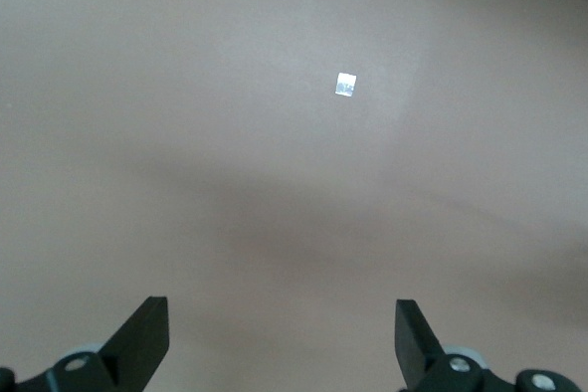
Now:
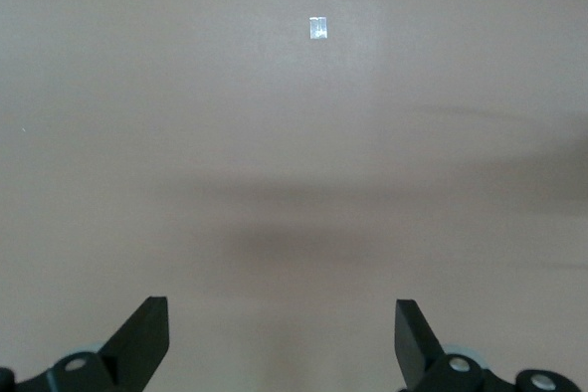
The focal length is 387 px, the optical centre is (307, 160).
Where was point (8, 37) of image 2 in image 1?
[21, 5]
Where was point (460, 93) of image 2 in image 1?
[468, 184]
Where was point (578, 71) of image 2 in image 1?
[585, 193]
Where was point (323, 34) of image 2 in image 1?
[349, 92]
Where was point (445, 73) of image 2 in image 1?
[458, 161]
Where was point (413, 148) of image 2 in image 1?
[408, 227]
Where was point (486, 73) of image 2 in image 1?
[498, 172]
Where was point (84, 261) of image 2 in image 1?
[34, 257]
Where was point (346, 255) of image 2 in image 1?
[313, 317]
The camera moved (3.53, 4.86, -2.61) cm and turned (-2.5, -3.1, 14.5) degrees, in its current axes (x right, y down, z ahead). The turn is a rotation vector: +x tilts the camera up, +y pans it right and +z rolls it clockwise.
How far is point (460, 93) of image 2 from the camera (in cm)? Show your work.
In image 1: (468, 184)
Lens distortion: small
Without the rotation = (468, 184) rotated by (2.5, 3.1, -14.5) degrees = (492, 123)
Shift in x = 492 − 460 = 32 px
Pixels from centre = 492 − 307 = 185 px
Depth = (focal length × move right − pixels from centre × move ahead) ÷ shift = (387 × 3.53 − 185 × (-2.61)) ÷ 32 = (1366.11 − (-482.85)) ÷ 32 = 1848.96 ÷ 32 = 57.8 cm
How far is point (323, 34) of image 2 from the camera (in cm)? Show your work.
In image 1: (349, 92)
Lens distortion: small
Without the rotation = (349, 92) rotated by (2.5, 3.1, -14.5) degrees = (350, 63)
Shift in y = 63 − 34 = 29 px
Pixels from centre = 63 − 160 = -97 px
Depth = (focal length × move down − pixels from centre × move ahead) ÷ shift = (387 × 4.86 − (-97) × (-2.61)) ÷ 29 = (1880.82 − 253.17) ÷ 29 = 1627.65 ÷ 29 = 56.1 cm
